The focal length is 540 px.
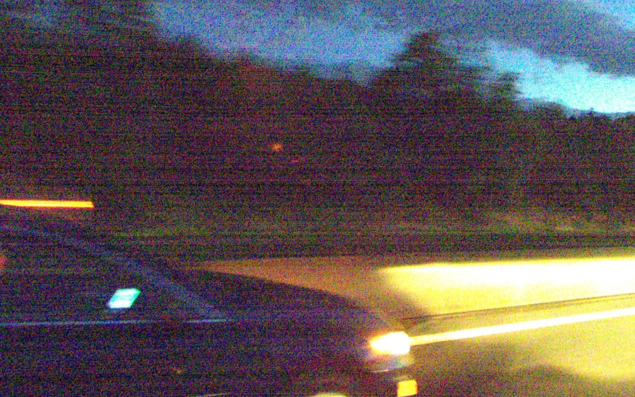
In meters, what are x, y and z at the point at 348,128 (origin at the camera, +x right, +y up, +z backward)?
(2.07, 4.48, -36.15)

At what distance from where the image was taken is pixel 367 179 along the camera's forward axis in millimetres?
35293

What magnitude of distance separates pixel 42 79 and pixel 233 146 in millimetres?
10630

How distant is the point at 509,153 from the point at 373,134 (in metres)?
13.0

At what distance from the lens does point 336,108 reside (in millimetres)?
38476

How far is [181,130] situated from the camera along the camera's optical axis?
3346 centimetres

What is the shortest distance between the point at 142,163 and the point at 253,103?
26.6 feet

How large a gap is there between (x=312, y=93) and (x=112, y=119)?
14269 millimetres

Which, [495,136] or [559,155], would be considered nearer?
[495,136]

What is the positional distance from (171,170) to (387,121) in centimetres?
1836

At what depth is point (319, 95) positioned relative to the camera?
1496 inches

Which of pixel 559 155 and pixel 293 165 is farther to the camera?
pixel 559 155

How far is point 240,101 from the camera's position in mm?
33835

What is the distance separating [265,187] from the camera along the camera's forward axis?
33.1 m

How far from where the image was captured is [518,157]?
43154mm

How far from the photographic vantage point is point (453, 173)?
41420mm

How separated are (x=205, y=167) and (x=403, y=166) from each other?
44.4 feet

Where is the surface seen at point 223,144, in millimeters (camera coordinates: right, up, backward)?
(-5651, 3067, -32214)

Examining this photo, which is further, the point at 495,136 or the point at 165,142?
the point at 495,136

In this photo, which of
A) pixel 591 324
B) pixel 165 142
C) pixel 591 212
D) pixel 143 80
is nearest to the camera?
pixel 591 324

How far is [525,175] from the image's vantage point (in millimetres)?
44167

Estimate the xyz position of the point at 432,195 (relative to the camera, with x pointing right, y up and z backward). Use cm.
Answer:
(829, 20, -3854)

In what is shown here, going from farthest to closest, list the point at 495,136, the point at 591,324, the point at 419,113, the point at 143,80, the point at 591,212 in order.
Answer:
the point at 591,212, the point at 419,113, the point at 495,136, the point at 143,80, the point at 591,324
